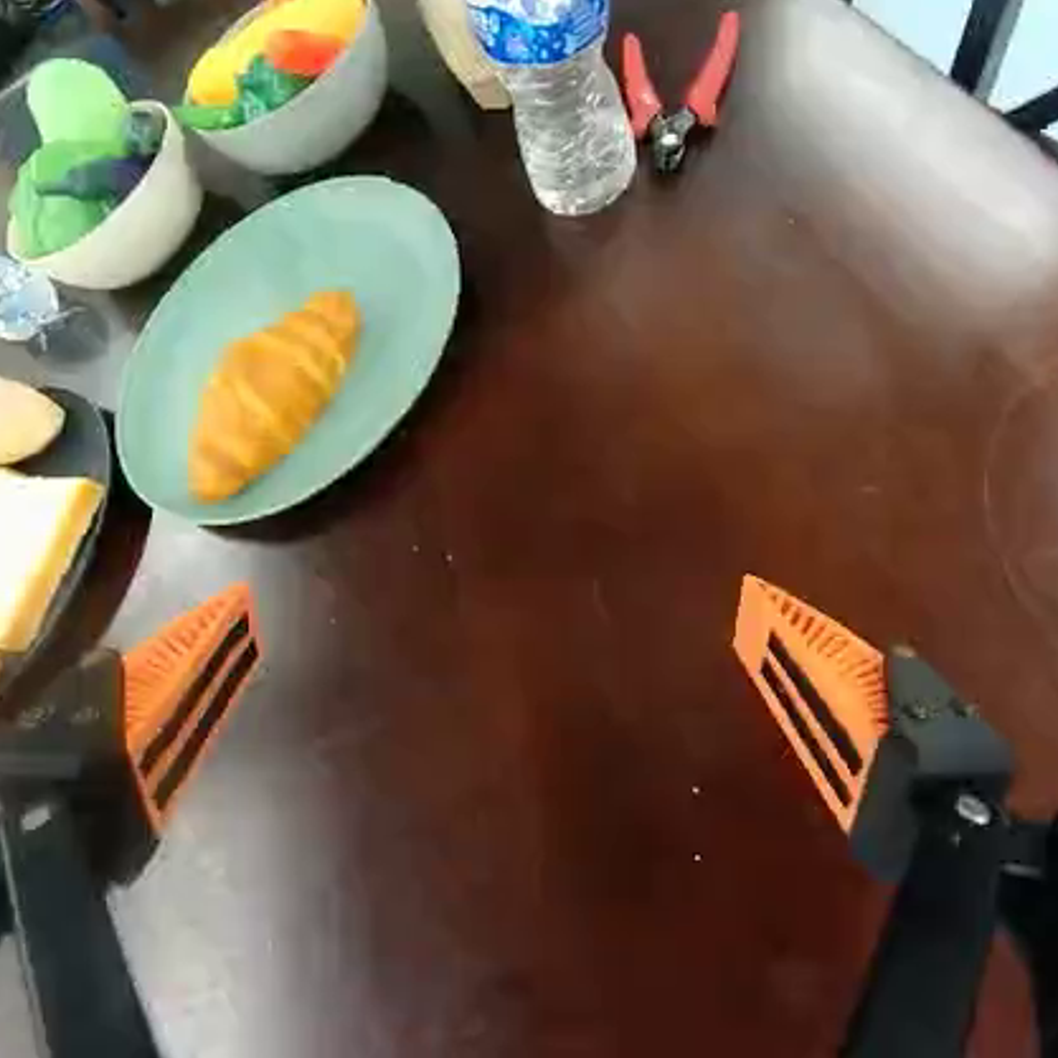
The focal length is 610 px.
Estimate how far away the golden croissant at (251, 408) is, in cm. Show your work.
Physical size: about 13.8 cm
Edges: (191, 486), (342, 292)
Apparent size = sqrt((342 - 191)^2 + (486 - 292)^2) = 246 px
Distance from the camera = focal length * physical size / apparent size = 610 * 13.8 / 246 = 34.2 cm
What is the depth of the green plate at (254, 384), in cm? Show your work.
Physical size: about 24.7 cm
Edges: (143, 496), (434, 206)
Apparent size = sqrt((434 - 143)^2 + (496 - 206)^2) = 411 px
Distance from the camera = focal length * physical size / apparent size = 610 * 24.7 / 411 = 36.7 cm
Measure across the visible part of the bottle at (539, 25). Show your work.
Physical size: about 5.7 cm
Edges: (476, 35), (607, 16)
Apparent size = sqrt((607 - 476)^2 + (35 - 16)^2) = 132 px
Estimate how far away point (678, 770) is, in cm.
21.7
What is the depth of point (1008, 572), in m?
0.205
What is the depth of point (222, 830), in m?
0.269
